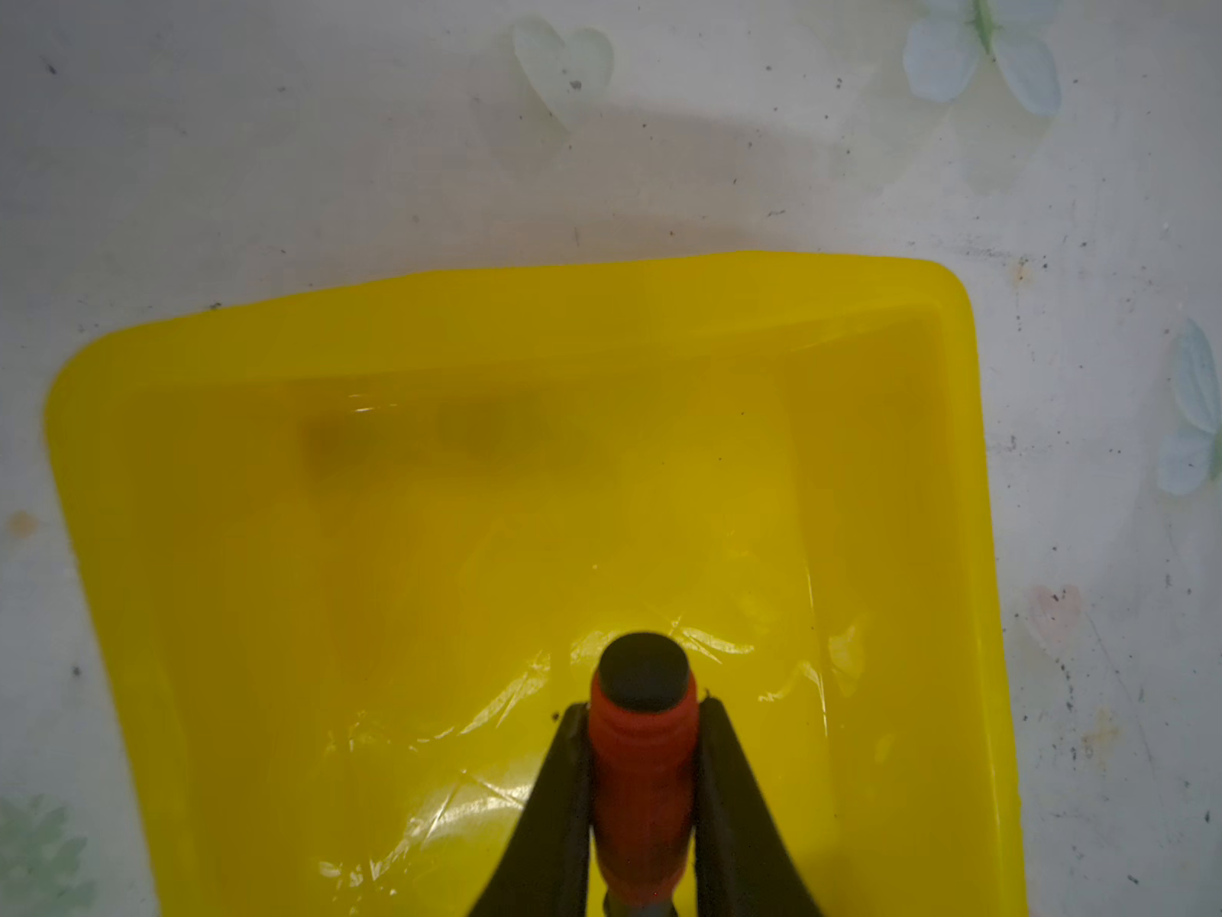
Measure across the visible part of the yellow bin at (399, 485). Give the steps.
Real size ≈ 19.1 cm
Opposite edges: (98, 635), (995, 577)
Size in the image = √((995 − 98)² + (635 − 577)²) = 899 px
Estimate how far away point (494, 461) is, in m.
0.165
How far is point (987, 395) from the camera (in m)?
0.228
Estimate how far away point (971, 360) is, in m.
0.134
